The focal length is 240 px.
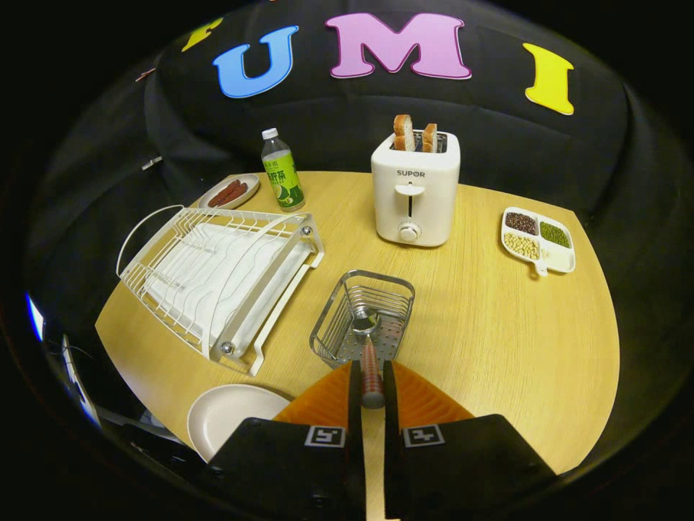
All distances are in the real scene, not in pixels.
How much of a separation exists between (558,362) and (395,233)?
0.318 m

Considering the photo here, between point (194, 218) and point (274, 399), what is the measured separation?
1.757 ft

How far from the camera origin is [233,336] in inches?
8.87

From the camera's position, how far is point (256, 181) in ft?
2.016

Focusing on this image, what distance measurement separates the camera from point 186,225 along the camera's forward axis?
51.0 centimetres

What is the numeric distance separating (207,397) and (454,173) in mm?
454

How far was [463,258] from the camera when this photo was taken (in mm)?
327

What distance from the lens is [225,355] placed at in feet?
0.740

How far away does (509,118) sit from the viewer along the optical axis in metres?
0.372

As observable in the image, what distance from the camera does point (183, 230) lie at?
1.652 feet

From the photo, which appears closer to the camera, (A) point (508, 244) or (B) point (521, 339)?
(B) point (521, 339)

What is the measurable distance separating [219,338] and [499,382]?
0.307 meters

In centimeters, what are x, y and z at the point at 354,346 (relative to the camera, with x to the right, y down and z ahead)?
(0.7, 11.4, 25.8)

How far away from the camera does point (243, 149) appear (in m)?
0.693

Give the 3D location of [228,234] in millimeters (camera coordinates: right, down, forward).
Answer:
(-255, -66, 460)

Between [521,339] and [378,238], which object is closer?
[521,339]

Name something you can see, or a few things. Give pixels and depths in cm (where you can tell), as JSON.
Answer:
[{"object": "spoon", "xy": [369, 348]}, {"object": "wire basket", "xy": [340, 341]}, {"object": "white toaster", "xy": [416, 190], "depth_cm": 27.3}, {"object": "white dish rack", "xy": [216, 278]}, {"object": "green bottle", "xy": [282, 172], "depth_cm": 41.9}, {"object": "pale round plate", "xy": [223, 419], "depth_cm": 19.9}]

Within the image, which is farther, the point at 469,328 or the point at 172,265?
the point at 172,265
